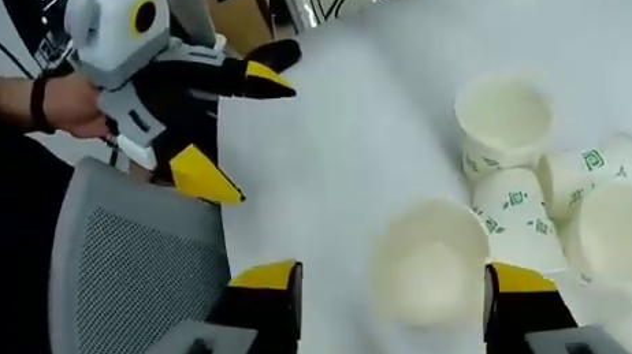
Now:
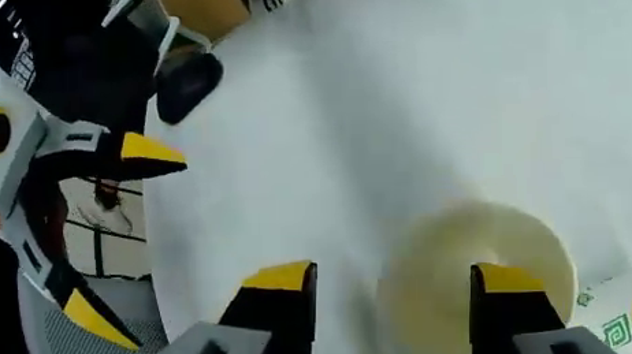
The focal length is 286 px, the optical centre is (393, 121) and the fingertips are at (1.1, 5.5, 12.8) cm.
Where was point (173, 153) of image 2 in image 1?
[287, 83]
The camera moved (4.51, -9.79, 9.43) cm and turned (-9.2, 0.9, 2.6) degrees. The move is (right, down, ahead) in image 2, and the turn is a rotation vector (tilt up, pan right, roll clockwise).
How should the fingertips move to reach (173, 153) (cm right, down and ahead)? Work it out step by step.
Same point in image 1: (287, 83)
Lens distortion: too large to triangulate
Depth ≈ 14.3 cm
Right of the camera ≈ -14.2 cm
Down from the camera ≈ 2.1 cm
Offset = (right, down, depth) - fingertips = (-14.2, 2.1, 14.3) - (1.1, 5.5, 12.8) = (-15.3, -3.4, 1.5) cm
Between the fingers? no
